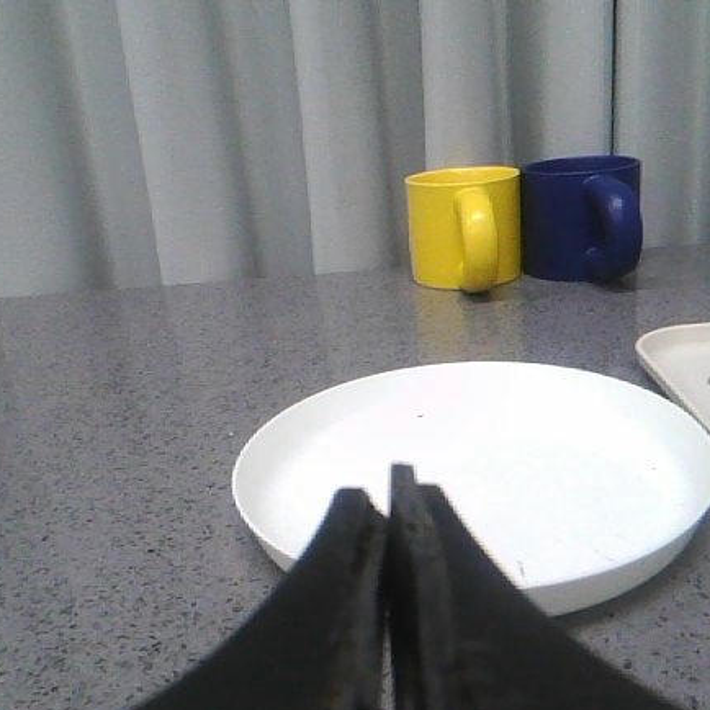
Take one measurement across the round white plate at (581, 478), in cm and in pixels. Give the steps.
Actual size ≈ 18.0 cm
Opposite edges: (250, 439), (702, 514)
Apparent size = √((702 - 250)² + (514 - 439)²) = 458 px
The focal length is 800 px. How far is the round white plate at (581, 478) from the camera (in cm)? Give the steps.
Depth = focal length · actual size / apparent size = 800 · 18.0 / 458 = 31.4 cm
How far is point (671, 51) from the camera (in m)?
0.63
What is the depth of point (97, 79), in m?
0.65
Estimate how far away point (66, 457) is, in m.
0.39
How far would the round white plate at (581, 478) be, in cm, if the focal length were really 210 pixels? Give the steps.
Depth = focal length · actual size / apparent size = 210 · 18.0 / 458 = 8.3 cm
